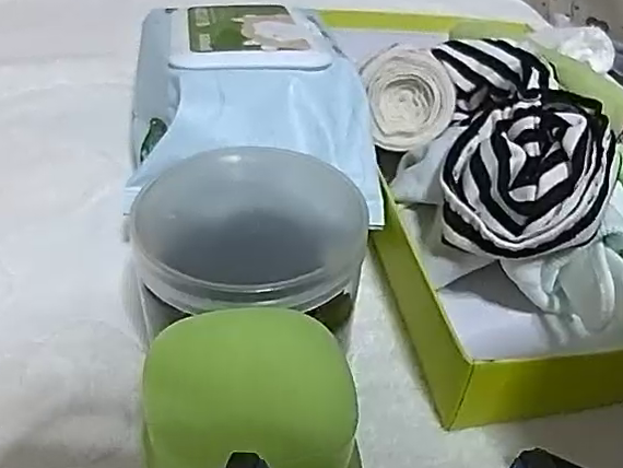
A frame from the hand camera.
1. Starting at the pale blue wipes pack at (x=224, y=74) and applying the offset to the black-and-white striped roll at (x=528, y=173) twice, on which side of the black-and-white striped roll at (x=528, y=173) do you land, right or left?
right
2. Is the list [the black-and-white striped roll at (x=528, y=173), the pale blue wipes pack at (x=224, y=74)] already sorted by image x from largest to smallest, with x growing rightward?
yes
